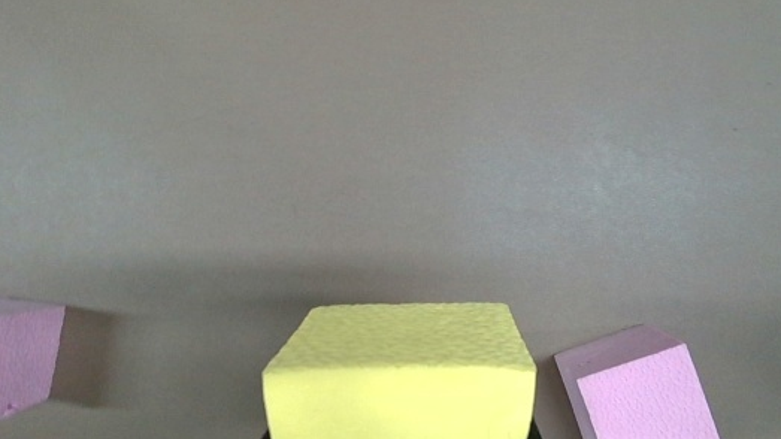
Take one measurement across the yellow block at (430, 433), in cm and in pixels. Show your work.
Real size ≈ 5.5 cm
Endpoints: (271, 433), (526, 433)
Size in the image = 526 - 271 = 255 px
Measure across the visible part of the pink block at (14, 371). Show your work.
Real size ≈ 6.4 cm
Endpoints: (14, 300), (14, 411)
Size in the image = 411 - 300 = 111 px
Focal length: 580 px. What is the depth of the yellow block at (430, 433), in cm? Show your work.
Distance from the camera = focal length · real size / size in the image = 580 · 5.5 / 255 = 12.5 cm
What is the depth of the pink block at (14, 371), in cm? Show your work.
Distance from the camera = focal length · real size / size in the image = 580 · 6.4 / 111 = 33.4 cm
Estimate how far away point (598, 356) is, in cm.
32.5
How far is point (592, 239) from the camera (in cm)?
36.1
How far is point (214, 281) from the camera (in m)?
0.364
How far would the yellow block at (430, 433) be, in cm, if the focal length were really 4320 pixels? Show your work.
Distance from the camera = focal length · real size / size in the image = 4320 · 5.5 / 255 = 93.2 cm
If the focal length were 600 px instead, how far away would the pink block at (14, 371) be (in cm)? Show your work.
Distance from the camera = focal length · real size / size in the image = 600 · 6.4 / 111 = 34.6 cm
